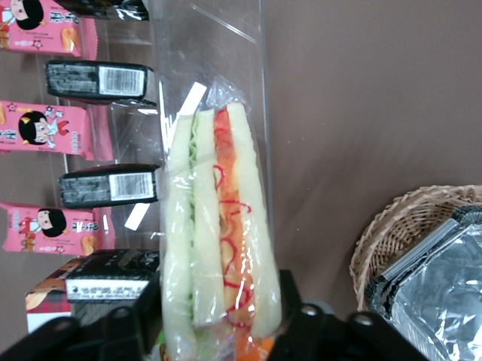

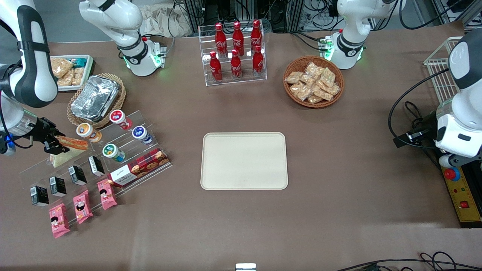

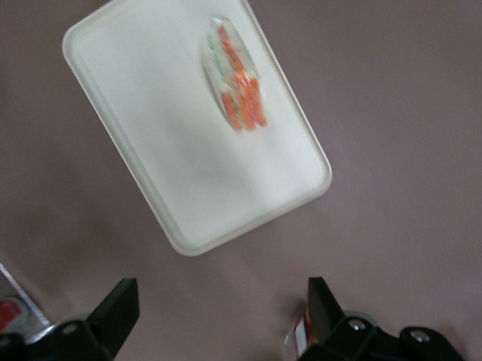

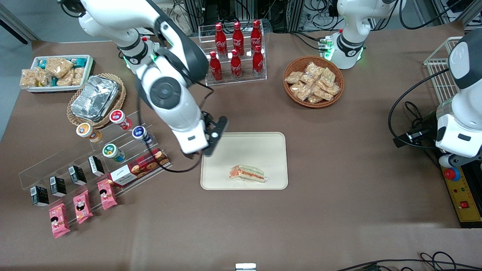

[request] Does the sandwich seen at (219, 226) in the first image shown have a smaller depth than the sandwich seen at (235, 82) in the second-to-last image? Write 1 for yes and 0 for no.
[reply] 1
